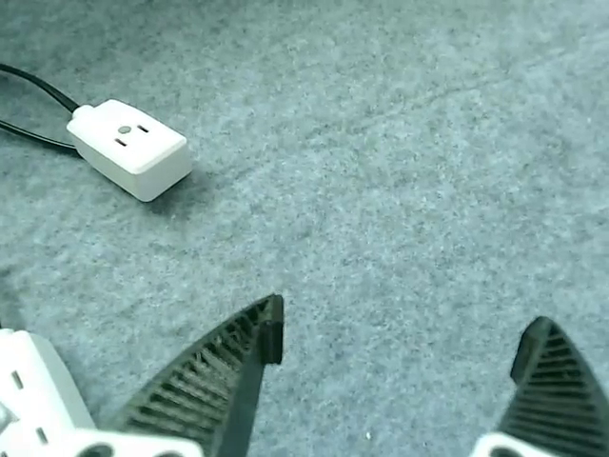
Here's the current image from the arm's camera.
[request] Which one is closer to the lens, the point at (477, 105) or the point at (462, 315), in this image?
[reply] point at (462, 315)
[request] Which one is closer to the lens, the point at (130, 349) or the point at (383, 58), in this image?
[reply] point at (130, 349)
[request] Which one is closer to the lens, the point at (362, 367) or the point at (216, 434), in this image?
[reply] point at (216, 434)
[request] How far off is the point at (293, 135) from whoever took this picture in cm? Just the number.
[reply] 21.1
[request] How far do you reckon the point at (293, 135) is from the point at (216, 434) in cm? Just the number.
[reply] 15.8
